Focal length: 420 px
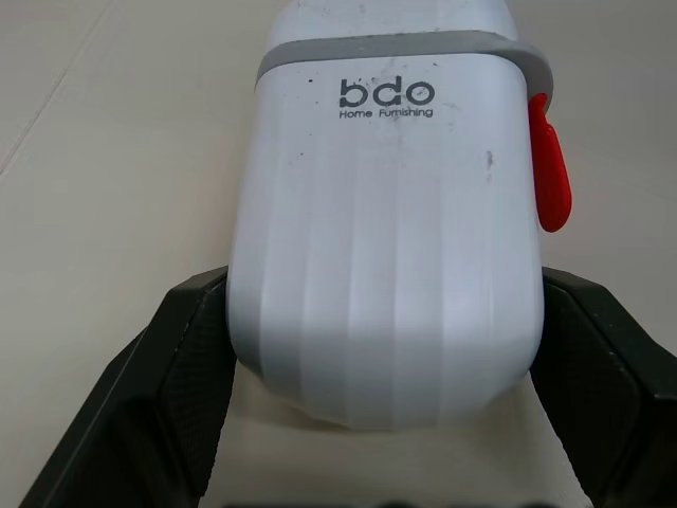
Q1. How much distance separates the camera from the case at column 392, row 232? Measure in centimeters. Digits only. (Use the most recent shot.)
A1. 7

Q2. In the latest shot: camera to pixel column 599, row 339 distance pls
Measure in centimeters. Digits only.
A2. 6

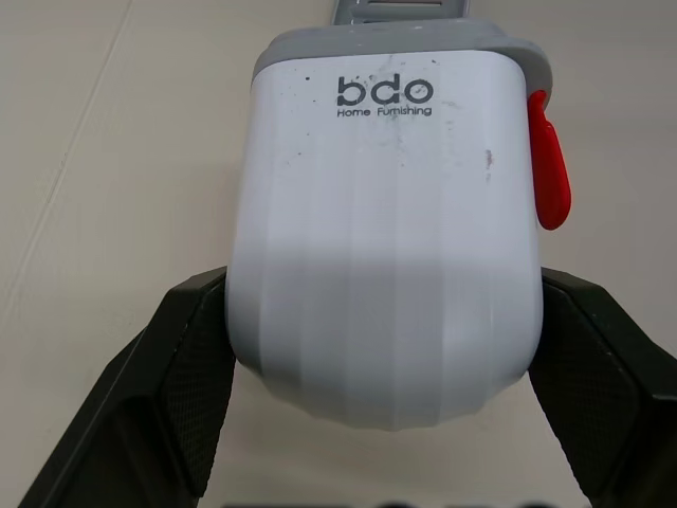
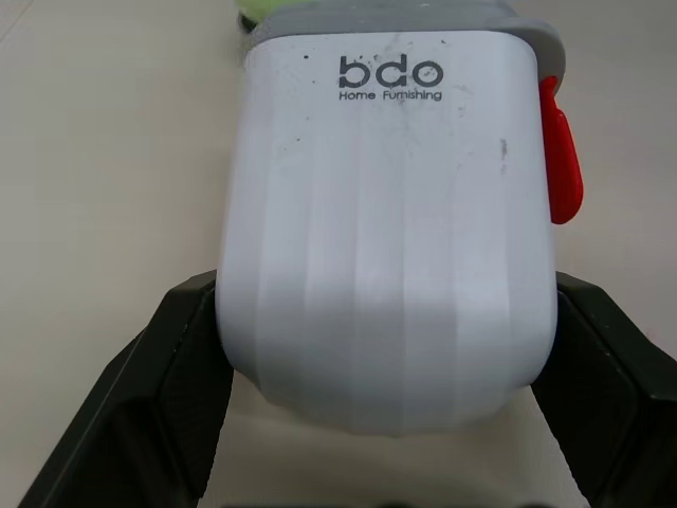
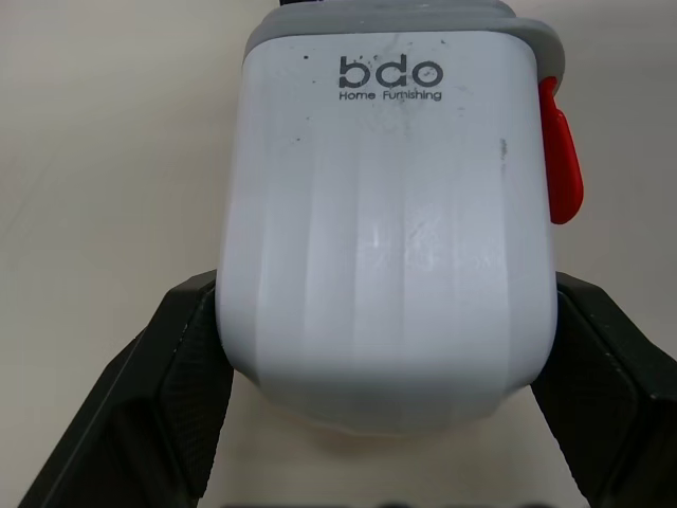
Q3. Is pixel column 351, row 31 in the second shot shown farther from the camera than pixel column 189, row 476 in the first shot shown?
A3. yes

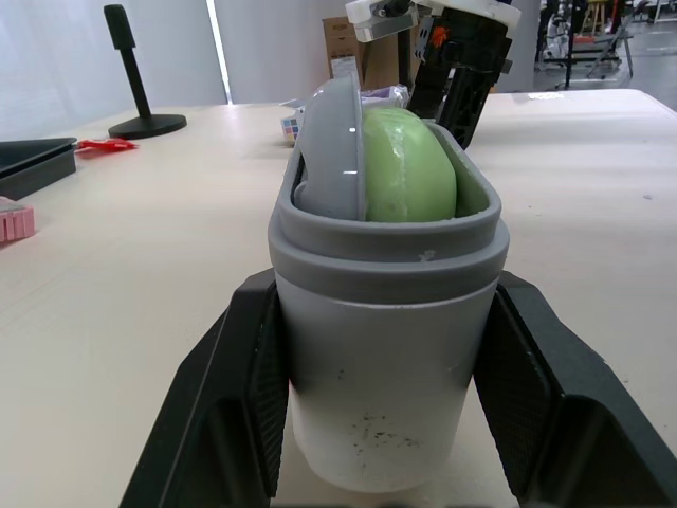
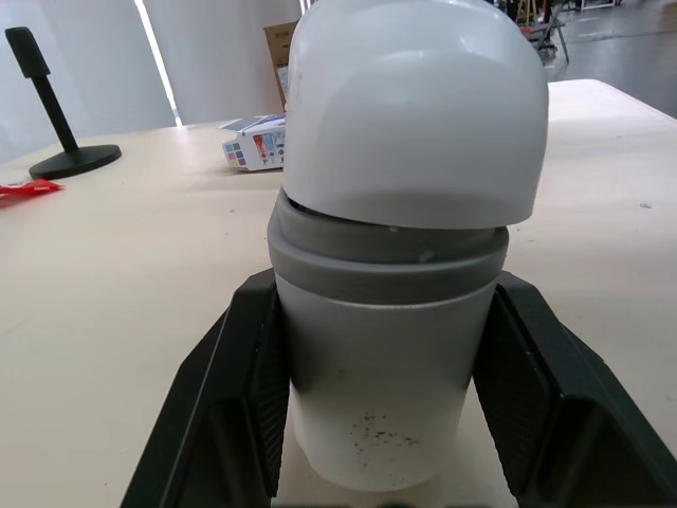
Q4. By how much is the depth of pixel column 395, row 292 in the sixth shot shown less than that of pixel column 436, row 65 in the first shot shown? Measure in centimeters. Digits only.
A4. 2

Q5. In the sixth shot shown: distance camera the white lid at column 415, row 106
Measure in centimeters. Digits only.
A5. 6

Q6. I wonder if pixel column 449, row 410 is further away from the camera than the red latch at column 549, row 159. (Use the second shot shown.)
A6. no

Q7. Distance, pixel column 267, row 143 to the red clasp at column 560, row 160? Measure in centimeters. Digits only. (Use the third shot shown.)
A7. 6

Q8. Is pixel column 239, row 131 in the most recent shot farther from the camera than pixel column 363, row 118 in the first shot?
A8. yes

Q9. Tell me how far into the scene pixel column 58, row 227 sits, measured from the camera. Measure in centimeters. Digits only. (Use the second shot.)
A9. 17

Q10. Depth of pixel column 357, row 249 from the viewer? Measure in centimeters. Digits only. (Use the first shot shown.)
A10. 7

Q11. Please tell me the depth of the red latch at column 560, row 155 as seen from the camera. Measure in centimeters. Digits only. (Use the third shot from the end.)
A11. 8

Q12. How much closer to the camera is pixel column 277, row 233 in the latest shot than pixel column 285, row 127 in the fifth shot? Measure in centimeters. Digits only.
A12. 34

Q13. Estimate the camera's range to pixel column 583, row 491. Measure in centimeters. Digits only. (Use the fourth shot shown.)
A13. 7

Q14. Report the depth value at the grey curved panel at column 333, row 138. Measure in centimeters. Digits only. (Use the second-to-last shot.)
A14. 7

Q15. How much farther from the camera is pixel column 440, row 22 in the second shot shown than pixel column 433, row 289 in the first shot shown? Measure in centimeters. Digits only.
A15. 2

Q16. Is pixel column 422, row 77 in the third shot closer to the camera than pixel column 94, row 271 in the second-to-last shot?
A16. yes

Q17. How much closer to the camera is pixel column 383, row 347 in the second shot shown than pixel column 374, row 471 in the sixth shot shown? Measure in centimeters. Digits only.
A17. 2

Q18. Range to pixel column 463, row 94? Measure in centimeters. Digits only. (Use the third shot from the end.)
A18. 7

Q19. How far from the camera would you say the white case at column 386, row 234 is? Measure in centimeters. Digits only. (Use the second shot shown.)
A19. 7

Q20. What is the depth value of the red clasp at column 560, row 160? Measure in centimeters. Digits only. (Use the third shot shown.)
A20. 8

